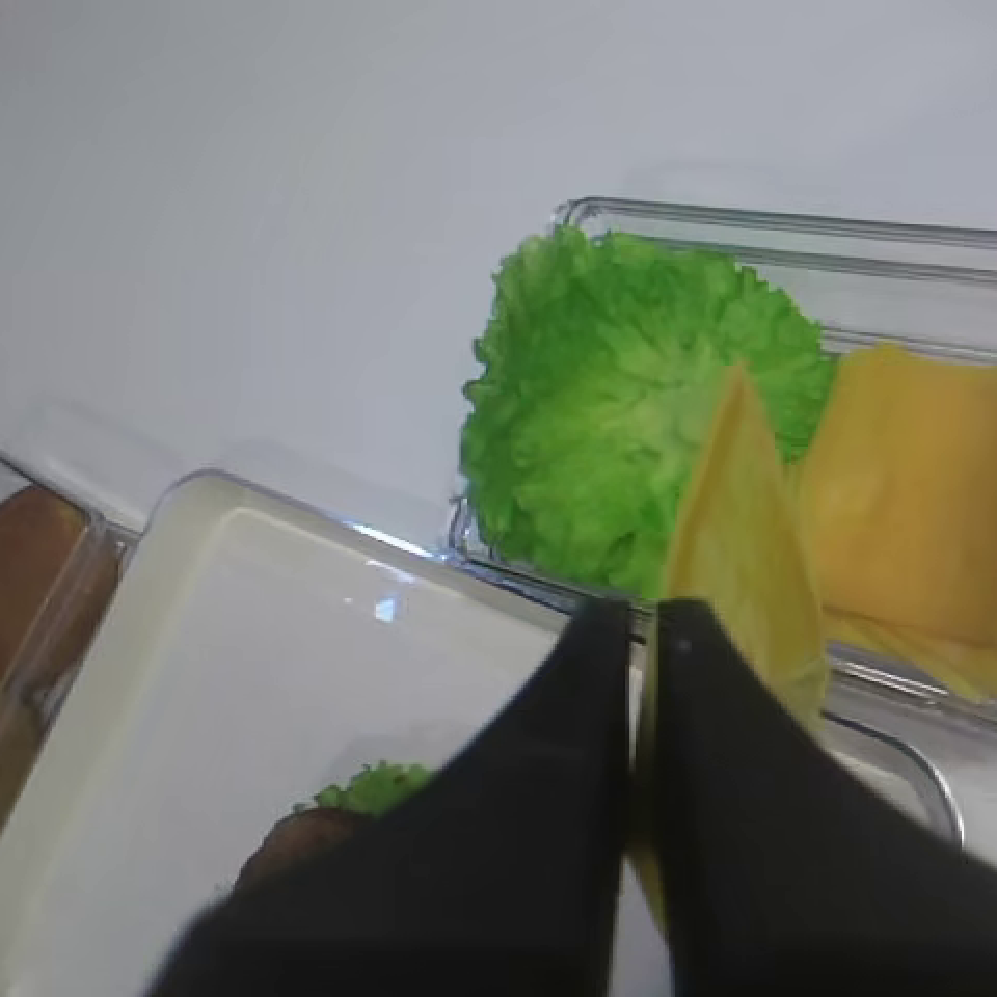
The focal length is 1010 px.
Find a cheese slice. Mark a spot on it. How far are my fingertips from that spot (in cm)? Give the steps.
Where the fingertips would meet: at (646, 747), depth ≈ 11.9 cm
Cheese slice: at (929, 468), depth ≈ 31.0 cm
Forward = object depth - fingertip depth = 31.0 - 11.9 = 19.1 cm
Right of the fingertips ≈ 8.6 cm
Down from the fingertips ≈ -3.3 cm
Total distance = sqrt(forward^2 + right^2 + down^2) = sqrt(19.1^2 + 8.6^2 + (-3.3)^2) = 21.2 cm
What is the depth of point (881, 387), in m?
0.33
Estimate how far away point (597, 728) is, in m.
0.09
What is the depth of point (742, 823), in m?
0.07
